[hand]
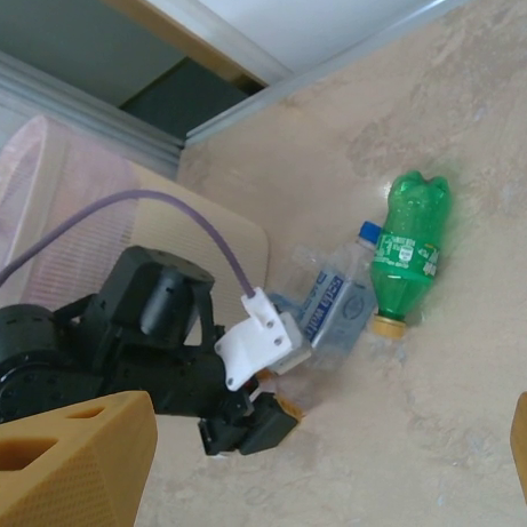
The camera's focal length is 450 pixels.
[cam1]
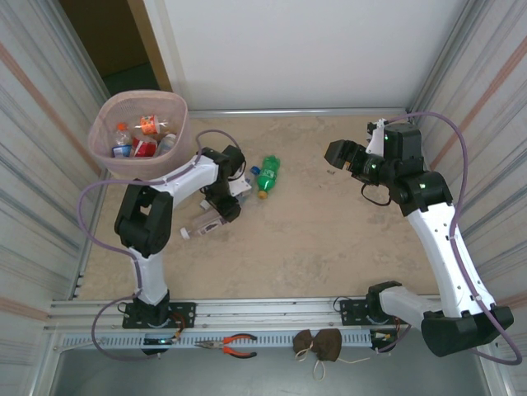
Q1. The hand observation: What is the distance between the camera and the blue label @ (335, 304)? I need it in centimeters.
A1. approx. 45.1 centimetres

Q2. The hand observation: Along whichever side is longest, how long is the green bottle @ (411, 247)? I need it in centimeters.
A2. approx. 14.1 centimetres

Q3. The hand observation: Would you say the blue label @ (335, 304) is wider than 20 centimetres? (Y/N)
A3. N

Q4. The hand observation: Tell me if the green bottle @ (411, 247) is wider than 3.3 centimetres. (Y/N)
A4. Y

